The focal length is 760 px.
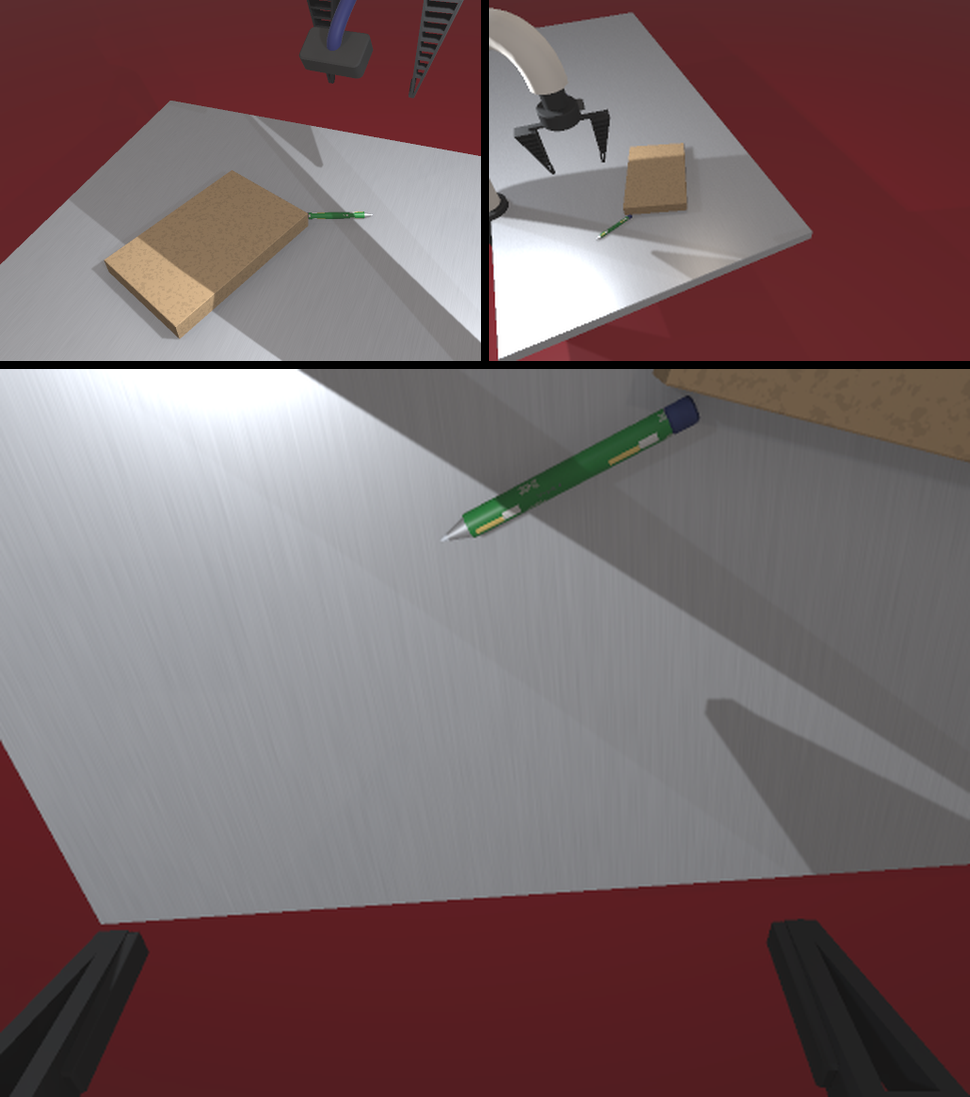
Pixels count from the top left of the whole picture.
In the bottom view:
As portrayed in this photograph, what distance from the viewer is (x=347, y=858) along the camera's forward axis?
40.0 cm

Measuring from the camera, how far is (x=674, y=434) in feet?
0.907

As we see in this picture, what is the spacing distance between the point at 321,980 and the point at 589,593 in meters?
1.293

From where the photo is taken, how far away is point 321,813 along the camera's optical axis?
384 mm

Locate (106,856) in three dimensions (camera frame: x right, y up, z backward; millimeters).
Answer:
(-201, -66, -402)

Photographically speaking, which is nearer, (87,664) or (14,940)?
(87,664)

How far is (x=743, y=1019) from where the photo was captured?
1.479 m

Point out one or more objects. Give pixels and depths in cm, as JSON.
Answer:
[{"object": "pen", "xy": [577, 468], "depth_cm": 28.0}]

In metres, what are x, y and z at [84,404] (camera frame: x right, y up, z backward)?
(-0.149, 0.122, -0.281)

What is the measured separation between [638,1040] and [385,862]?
51.14 inches

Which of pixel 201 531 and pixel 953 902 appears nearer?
pixel 201 531

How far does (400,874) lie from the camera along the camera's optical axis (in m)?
0.405

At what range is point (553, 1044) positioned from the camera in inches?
60.34

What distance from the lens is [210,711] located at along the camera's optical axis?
13.86 inches

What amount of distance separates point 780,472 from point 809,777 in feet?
0.492

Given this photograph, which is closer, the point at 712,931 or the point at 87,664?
the point at 87,664

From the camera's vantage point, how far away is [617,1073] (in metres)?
1.580

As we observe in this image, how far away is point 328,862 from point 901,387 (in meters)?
0.324
